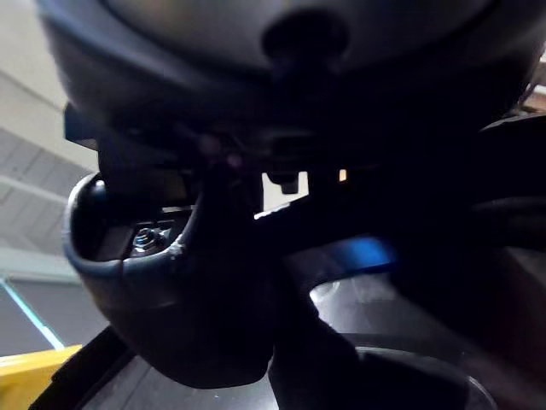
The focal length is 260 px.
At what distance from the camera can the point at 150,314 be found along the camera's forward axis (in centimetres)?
6.4

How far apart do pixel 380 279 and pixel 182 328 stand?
0.077m

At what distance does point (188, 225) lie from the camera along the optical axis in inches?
2.45

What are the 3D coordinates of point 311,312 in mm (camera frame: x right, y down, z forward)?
(12, 36, 91)

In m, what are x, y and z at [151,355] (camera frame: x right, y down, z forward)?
(-0.035, 0.040, 0.070)

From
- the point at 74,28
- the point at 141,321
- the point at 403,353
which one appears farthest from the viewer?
the point at 403,353

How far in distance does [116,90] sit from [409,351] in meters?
0.117

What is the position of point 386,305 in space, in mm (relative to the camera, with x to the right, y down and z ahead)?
(42, 38, 102)

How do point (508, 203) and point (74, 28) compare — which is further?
point (508, 203)

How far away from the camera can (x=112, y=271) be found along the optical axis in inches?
2.37

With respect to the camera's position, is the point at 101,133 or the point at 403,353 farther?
the point at 403,353

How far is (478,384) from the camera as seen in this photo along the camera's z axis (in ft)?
0.279

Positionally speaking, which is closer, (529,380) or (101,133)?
(101,133)

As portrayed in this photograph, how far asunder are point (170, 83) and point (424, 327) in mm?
109

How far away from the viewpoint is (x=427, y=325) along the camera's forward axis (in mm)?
92

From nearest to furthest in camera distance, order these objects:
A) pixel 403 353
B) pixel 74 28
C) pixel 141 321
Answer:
1. pixel 74 28
2. pixel 141 321
3. pixel 403 353

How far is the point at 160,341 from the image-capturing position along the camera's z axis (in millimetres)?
68

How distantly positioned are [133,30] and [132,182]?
0.115 feet

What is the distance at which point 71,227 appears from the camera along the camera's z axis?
65 mm

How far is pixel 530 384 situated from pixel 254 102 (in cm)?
12.7

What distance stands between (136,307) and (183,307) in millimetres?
11

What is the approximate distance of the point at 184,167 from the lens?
0.064 metres

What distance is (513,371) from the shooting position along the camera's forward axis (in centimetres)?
8.6
